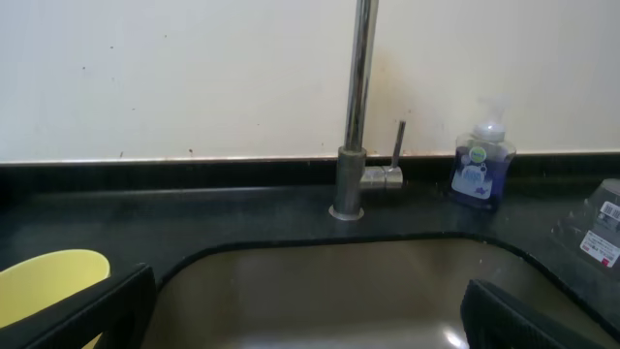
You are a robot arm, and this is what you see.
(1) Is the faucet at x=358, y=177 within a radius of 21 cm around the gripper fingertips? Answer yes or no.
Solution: no
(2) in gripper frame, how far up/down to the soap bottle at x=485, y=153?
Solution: down: 10.7 cm
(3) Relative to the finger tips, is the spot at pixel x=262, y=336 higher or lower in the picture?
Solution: lower
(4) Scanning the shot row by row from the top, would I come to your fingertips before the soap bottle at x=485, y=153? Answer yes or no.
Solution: no
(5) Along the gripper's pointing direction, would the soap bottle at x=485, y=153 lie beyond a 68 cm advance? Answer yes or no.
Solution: no
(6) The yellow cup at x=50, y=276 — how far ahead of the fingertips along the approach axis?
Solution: 9.7 cm
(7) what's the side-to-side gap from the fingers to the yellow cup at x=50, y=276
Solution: left: 19.3 cm
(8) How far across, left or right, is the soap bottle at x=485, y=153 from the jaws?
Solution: right: 24.6 cm
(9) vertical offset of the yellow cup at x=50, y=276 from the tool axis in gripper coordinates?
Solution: down: 9.8 cm
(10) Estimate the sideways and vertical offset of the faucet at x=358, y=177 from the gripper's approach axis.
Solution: right: 5.9 cm and down: 11.6 cm
